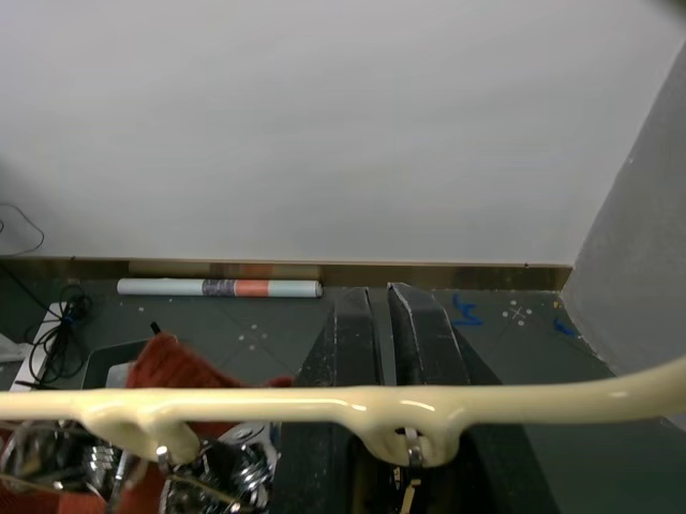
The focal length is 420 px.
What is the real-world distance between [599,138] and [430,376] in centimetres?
82.0

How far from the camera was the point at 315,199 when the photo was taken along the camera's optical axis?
892 millimetres

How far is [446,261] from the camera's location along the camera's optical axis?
1.005 metres

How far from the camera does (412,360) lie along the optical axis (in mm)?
70

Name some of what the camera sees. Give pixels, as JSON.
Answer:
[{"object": "hanger", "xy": [323, 405]}]

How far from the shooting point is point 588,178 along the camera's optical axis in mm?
786

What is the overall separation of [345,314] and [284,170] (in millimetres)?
791

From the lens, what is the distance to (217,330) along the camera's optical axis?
1.067 m

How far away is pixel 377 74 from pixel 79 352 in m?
0.985

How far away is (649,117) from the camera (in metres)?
0.682

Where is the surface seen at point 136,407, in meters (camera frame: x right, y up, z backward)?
(-0.032, -0.023, -0.063)

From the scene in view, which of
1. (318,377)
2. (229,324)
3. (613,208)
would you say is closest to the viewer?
(318,377)

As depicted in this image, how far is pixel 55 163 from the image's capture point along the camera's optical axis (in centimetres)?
88.8

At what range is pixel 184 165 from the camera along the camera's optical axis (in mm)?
856

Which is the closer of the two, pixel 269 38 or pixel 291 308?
pixel 269 38

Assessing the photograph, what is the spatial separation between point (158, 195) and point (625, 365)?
3.419 feet

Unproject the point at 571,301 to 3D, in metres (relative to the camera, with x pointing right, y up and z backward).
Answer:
(0.534, -0.109, -0.974)

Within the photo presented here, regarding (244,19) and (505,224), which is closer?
(244,19)
